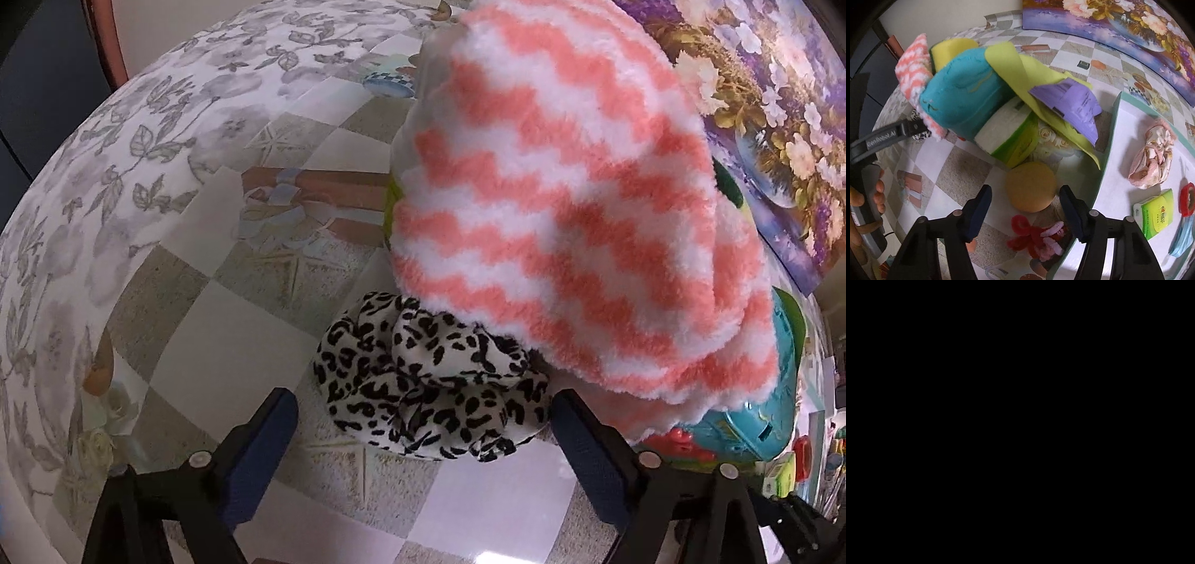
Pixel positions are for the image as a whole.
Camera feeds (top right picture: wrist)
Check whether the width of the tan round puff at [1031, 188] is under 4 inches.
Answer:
yes
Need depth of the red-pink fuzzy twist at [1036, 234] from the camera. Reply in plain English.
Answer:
About 4.0 inches.
